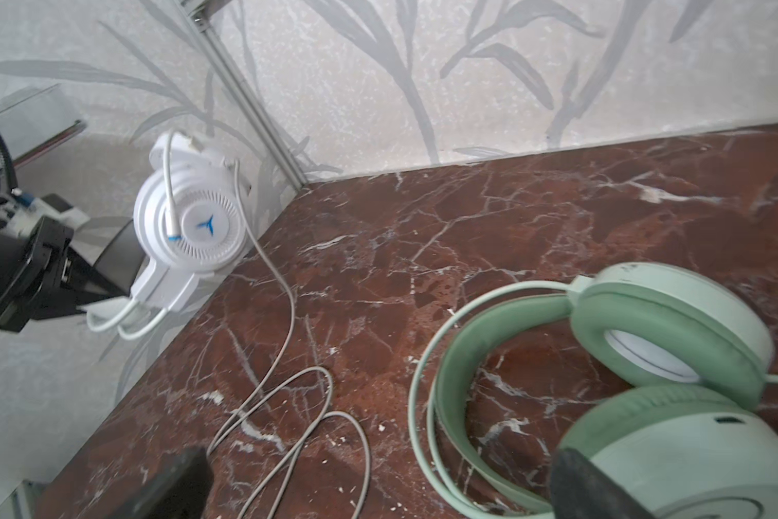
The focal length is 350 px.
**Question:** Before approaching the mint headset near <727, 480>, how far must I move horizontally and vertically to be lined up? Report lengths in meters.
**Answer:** 0.152 m to the right and 0.055 m down, roughly.

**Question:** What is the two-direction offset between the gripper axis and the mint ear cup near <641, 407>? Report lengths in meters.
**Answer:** Aligning the claw with the mint ear cup near <641, 407> in the end effector's frame takes 0.135 m to the right and 0.049 m down.

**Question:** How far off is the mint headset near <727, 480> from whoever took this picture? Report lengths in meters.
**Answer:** Somewhere near 0.148 m.

